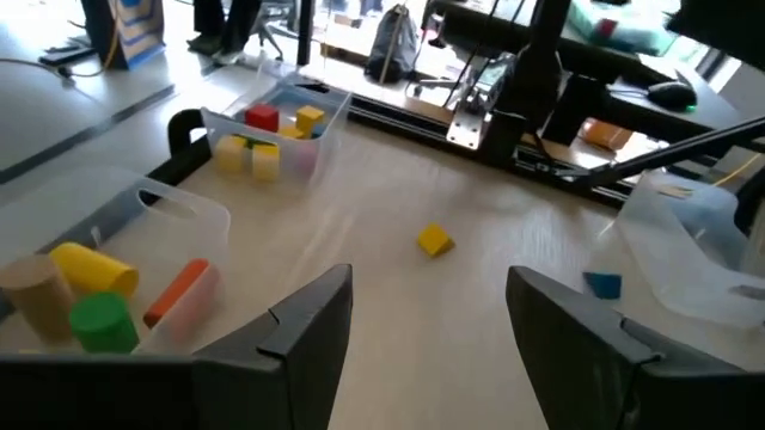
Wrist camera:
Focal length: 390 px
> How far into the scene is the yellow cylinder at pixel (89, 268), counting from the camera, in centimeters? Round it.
30
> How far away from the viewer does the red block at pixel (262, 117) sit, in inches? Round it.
19
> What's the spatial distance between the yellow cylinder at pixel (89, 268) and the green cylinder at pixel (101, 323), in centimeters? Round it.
9
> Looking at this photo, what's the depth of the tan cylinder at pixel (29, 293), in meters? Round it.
0.25
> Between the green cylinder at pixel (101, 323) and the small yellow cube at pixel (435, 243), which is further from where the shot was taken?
small yellow cube
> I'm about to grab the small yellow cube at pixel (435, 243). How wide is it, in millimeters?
38
